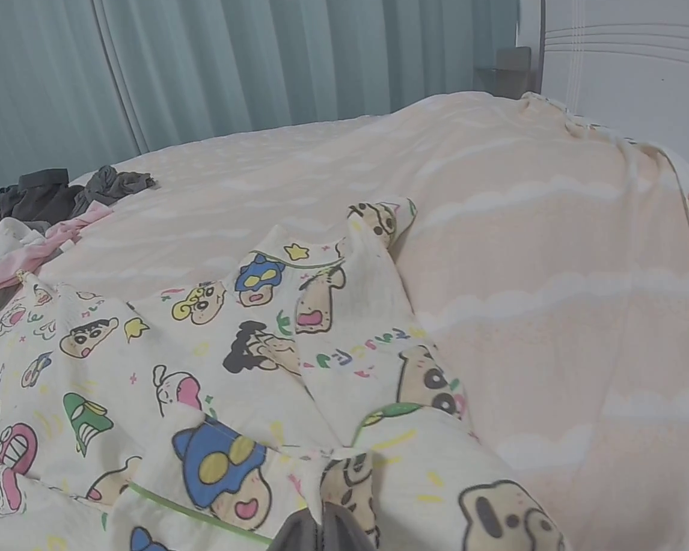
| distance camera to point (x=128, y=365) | 18 centimeters |
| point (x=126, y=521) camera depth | 7 centimeters |
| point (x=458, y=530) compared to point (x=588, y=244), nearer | point (x=458, y=530) |
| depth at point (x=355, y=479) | 9 centimeters |
